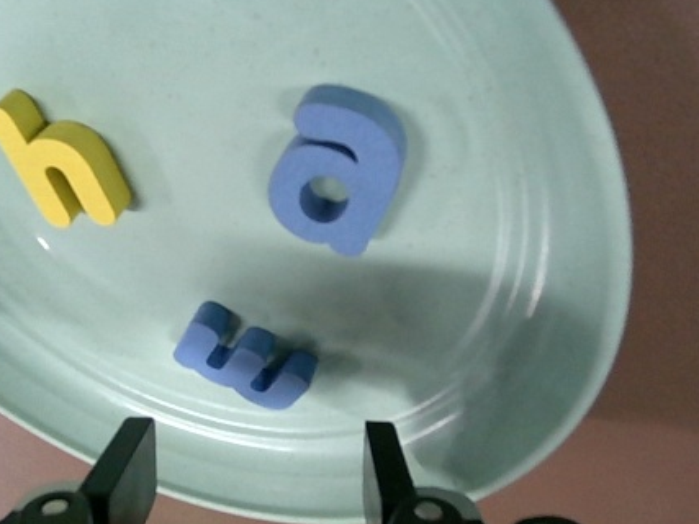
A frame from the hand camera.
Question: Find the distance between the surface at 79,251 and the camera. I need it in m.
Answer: Approx. 0.171 m.

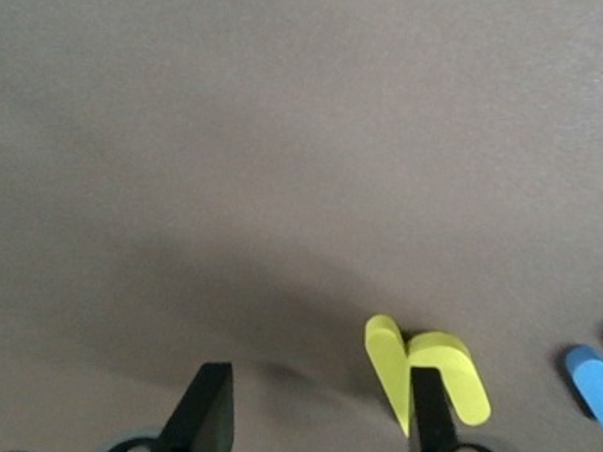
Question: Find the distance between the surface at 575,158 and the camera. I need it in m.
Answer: Approx. 0.153 m.

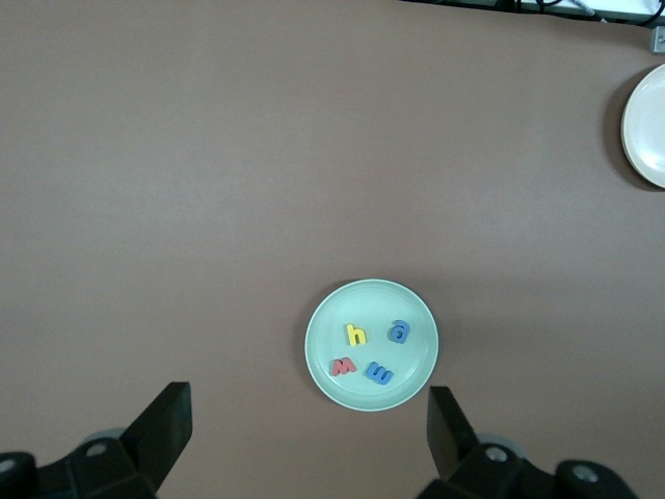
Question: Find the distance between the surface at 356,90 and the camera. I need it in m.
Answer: Approx. 0.603 m.

